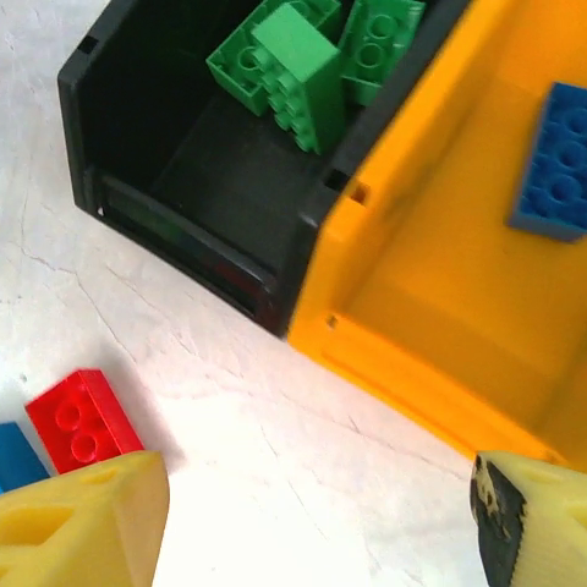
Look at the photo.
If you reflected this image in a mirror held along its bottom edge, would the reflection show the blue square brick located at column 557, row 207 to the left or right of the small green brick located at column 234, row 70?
right
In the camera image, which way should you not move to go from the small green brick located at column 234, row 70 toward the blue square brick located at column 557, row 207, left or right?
left
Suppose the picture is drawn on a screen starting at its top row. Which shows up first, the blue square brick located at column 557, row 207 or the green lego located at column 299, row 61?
the green lego
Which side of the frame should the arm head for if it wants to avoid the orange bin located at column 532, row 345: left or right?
left
